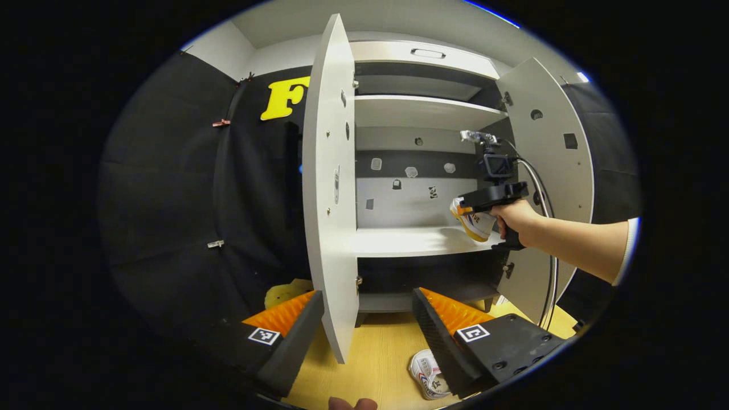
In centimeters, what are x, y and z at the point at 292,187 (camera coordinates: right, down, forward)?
(-34.2, -10.8, 81.0)

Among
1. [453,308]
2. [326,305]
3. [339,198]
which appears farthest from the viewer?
[339,198]

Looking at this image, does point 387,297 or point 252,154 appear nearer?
point 387,297

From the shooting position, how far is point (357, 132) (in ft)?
2.13

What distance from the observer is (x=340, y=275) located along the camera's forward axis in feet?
0.85

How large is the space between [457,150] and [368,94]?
46.0cm

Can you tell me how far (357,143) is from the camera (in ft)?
2.15

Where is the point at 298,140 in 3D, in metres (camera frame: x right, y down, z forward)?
(-0.319, -0.366, 0.784)

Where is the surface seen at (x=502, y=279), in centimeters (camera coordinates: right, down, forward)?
(43.7, 25.9, 40.9)

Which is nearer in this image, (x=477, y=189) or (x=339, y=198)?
(x=339, y=198)

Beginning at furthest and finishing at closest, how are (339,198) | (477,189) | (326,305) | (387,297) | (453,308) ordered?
(477,189), (387,297), (339,198), (326,305), (453,308)

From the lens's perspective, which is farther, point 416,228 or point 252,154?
point 252,154

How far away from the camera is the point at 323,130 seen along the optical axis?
18.2 cm

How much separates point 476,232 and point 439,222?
0.949 ft

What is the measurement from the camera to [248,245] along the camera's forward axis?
791 millimetres

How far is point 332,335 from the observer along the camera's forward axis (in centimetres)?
20.6

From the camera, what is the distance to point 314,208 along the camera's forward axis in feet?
0.56

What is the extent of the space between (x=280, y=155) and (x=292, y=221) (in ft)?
1.23

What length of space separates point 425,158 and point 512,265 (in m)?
0.53

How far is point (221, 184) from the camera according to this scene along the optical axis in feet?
2.39

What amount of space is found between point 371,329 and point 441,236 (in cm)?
42.6

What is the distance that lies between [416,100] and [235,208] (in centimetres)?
95.0

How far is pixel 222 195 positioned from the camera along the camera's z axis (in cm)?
73.5
